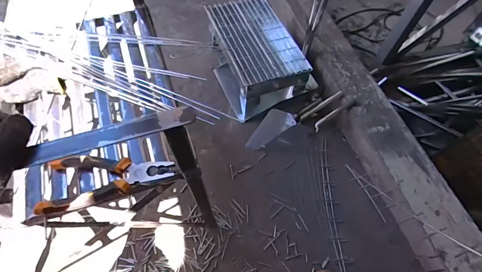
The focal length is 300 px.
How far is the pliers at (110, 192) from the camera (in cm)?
44.6
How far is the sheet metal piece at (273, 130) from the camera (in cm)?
97.6
